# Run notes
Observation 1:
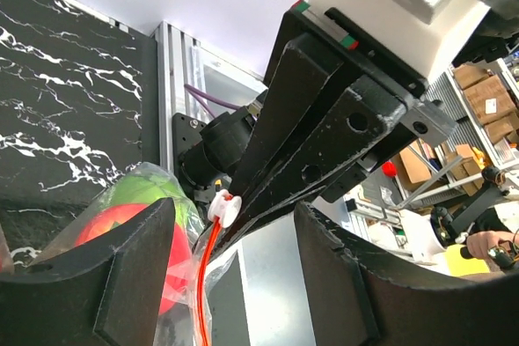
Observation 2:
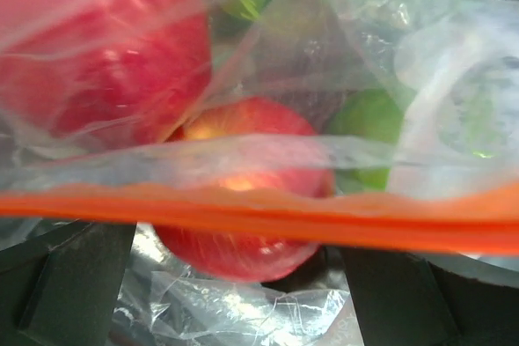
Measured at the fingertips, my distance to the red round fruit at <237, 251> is 0.028 m.
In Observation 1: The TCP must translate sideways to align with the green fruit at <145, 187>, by 0.079 m to the left.
